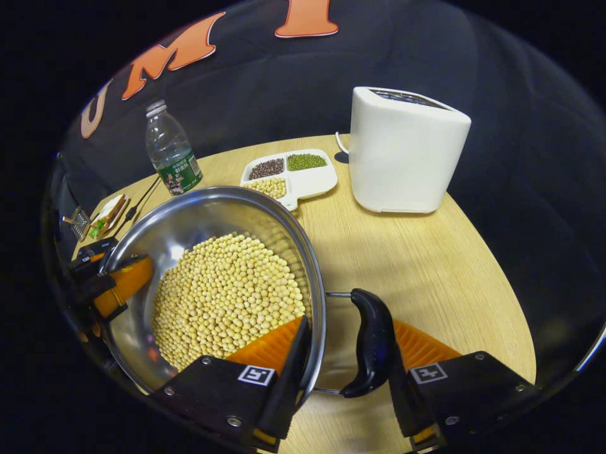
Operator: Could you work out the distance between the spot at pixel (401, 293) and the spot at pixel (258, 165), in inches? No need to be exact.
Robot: My estimate is 13 in.
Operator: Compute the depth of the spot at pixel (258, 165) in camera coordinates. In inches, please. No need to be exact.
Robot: Looks like 15 in.
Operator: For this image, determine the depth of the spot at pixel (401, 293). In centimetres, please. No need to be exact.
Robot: That's 15 cm.
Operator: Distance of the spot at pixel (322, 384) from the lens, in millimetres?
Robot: Maybe 108 mm.
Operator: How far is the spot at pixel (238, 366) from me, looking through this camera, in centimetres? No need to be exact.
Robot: Its depth is about 7 cm.
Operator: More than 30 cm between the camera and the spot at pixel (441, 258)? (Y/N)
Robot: N
